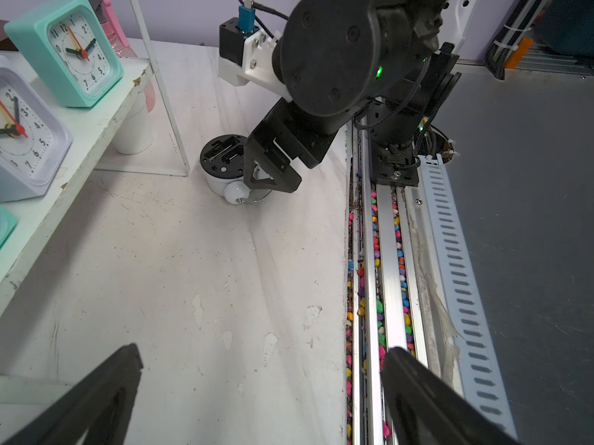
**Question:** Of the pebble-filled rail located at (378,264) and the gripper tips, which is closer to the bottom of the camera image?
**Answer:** the gripper tips

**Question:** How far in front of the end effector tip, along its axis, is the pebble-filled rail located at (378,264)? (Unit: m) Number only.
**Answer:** 0.21

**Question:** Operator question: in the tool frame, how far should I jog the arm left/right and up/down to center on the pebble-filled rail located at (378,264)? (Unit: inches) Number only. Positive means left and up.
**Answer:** (-6, -4)

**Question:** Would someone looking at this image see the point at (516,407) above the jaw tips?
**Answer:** no

